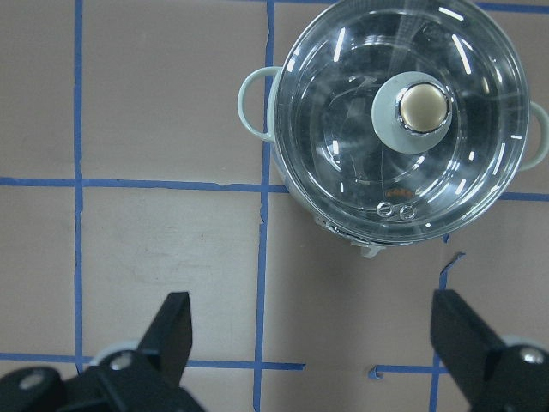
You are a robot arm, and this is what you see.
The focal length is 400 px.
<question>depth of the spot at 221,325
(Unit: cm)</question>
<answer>Around 53 centimetres.</answer>
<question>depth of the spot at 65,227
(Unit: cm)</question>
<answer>Around 52 centimetres.</answer>
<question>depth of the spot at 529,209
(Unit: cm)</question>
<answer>Around 52 centimetres.</answer>
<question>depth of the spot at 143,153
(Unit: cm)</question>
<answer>Around 51 centimetres.</answer>
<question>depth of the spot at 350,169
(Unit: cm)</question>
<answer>Around 42 centimetres.</answer>
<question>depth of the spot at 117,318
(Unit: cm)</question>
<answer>Around 53 centimetres.</answer>
